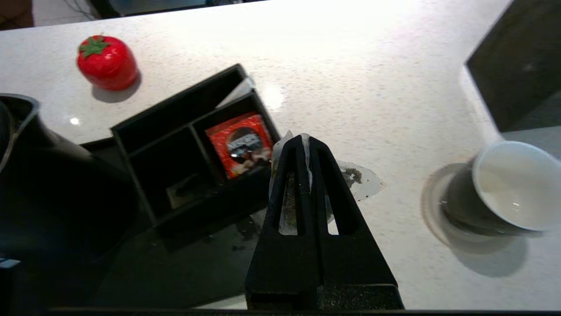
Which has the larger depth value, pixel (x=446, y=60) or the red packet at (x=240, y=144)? pixel (x=446, y=60)
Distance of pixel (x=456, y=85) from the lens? 432 mm
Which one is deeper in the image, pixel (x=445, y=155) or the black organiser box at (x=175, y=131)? pixel (x=445, y=155)
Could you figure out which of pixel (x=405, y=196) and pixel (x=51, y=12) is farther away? pixel (x=51, y=12)
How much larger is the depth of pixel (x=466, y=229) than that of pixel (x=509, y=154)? 65 mm
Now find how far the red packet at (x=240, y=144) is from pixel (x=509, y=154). 285 mm
